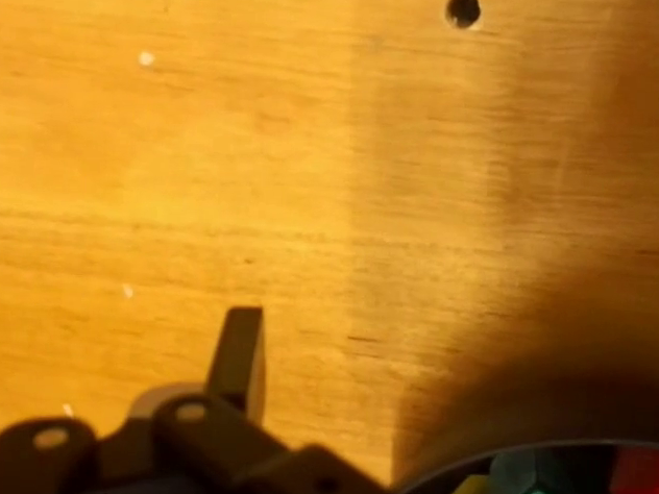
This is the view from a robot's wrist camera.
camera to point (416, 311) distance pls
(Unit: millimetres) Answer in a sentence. From where the picture was taken, point (416, 311) is about 250 millimetres away.
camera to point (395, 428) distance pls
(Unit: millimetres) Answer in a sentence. From the lens, point (395, 428) is about 271 millimetres away.
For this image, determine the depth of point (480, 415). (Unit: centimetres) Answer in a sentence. The camera sees point (480, 415) at a depth of 23.8 centimetres.
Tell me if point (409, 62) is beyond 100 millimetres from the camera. Yes
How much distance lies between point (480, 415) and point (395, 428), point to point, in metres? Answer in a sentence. Taking depth into account, point (480, 415) and point (395, 428) are 0.042 metres apart.
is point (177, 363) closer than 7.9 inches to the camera No
